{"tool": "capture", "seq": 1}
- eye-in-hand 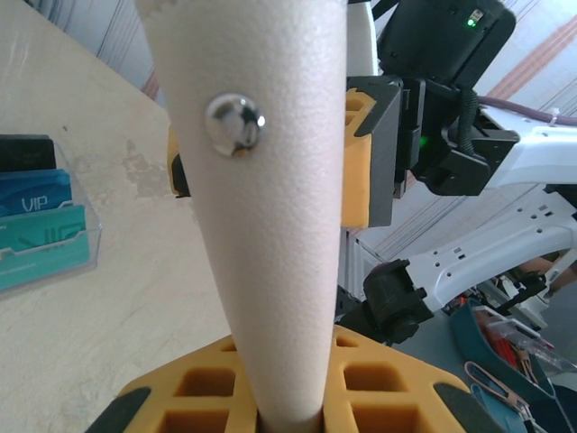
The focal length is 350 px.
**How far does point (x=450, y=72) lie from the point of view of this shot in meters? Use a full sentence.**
Point (x=450, y=72) appears at a camera distance of 0.217 metres.

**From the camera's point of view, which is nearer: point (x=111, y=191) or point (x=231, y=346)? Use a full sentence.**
Of point (x=231, y=346) and point (x=111, y=191), the one nearer the lens is point (x=231, y=346).

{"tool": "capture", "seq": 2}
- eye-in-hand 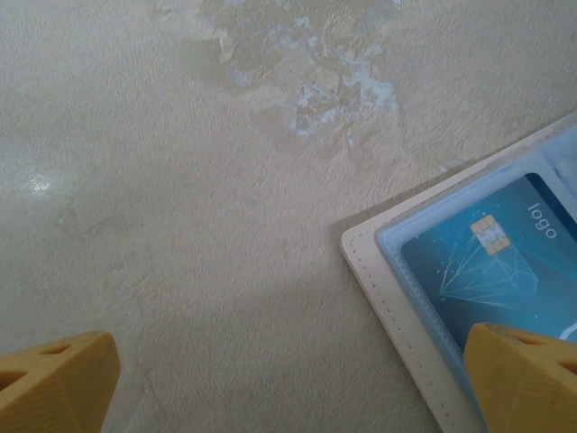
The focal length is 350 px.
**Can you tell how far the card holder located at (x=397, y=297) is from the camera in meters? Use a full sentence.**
The photo places the card holder located at (x=397, y=297) at a depth of 0.113 metres.

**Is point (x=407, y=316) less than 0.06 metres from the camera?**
no

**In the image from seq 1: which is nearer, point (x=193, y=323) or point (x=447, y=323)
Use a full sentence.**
Weighing point (x=193, y=323) against point (x=447, y=323) for camera distance, the nearer is point (x=193, y=323).

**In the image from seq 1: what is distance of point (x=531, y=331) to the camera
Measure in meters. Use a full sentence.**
Point (x=531, y=331) has a depth from the camera of 0.718 metres.

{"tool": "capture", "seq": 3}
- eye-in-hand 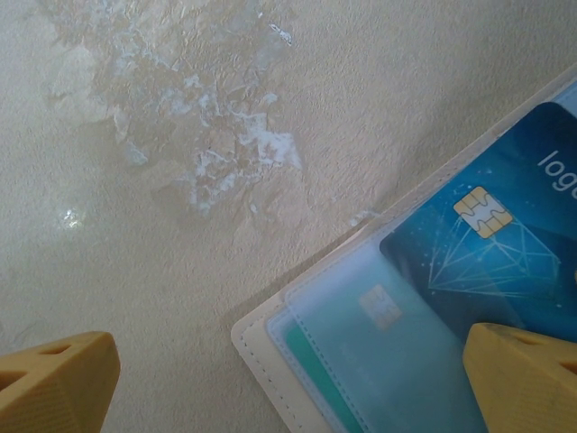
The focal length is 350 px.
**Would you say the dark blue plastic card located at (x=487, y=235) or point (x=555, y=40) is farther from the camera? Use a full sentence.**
Looking at the dark blue plastic card located at (x=487, y=235) and point (x=555, y=40), the one further back is point (x=555, y=40).

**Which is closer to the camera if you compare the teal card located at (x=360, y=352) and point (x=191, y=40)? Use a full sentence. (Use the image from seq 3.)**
The teal card located at (x=360, y=352) and point (x=191, y=40) differ in depth, and the closer of them is the teal card located at (x=360, y=352).

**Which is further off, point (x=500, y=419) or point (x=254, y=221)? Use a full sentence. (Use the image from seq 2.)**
Measured from the camera, the farther of point (x=500, y=419) and point (x=254, y=221) is point (x=254, y=221).

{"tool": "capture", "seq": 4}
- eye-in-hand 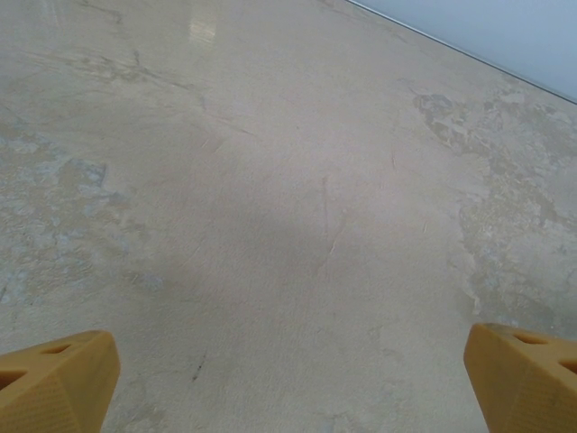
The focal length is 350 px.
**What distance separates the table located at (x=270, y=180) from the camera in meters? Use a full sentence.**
From where the picture was taken, the table located at (x=270, y=180) is about 0.251 metres away.

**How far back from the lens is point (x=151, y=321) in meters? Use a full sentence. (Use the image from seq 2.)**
Measured from the camera, point (x=151, y=321) is 0.119 metres away.

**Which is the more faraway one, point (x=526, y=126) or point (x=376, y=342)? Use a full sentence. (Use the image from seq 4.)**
Of point (x=526, y=126) and point (x=376, y=342), the one with the larger depth is point (x=526, y=126).

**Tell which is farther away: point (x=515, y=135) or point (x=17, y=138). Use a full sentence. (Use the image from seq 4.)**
Of the two, point (x=515, y=135) and point (x=17, y=138), the farther is point (x=515, y=135).

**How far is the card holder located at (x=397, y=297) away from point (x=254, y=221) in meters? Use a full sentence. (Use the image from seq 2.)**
The direct distance between the card holder located at (x=397, y=297) and point (x=254, y=221) works out to 0.054 metres.

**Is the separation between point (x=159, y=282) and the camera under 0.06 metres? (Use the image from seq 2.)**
no

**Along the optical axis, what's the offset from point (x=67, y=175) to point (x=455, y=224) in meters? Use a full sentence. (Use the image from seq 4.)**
Along the optical axis, point (x=455, y=224) is offset behind point (x=67, y=175) by 0.080 metres.

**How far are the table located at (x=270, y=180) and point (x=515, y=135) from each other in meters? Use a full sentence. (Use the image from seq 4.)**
The distance of the table located at (x=270, y=180) from point (x=515, y=135) is about 0.309 metres.

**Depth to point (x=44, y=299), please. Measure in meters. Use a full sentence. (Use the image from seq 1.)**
From the lens, point (x=44, y=299) is about 0.308 metres away.

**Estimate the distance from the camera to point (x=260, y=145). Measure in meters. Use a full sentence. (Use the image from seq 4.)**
From the lens, point (x=260, y=145) is about 0.266 metres away.

